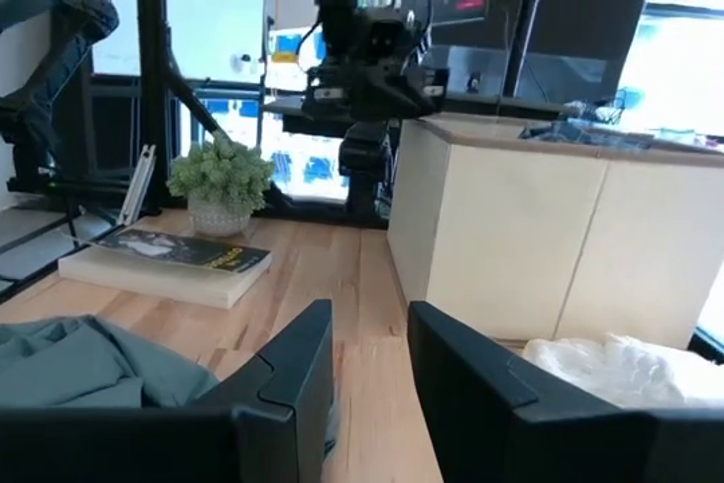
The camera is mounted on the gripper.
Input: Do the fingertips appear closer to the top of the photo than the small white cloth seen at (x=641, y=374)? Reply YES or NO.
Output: YES
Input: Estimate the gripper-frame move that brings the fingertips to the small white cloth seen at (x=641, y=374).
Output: right: 22.6 cm / down: 15.3 cm / forward: 17.7 cm
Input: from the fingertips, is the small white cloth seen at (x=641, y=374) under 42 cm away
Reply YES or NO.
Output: YES
